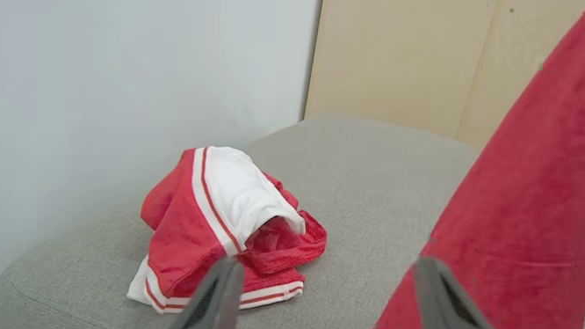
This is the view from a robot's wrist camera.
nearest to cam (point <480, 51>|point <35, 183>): point <35, 183>
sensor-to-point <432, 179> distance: 0.73 metres
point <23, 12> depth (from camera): 0.63 metres
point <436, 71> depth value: 1.45 metres
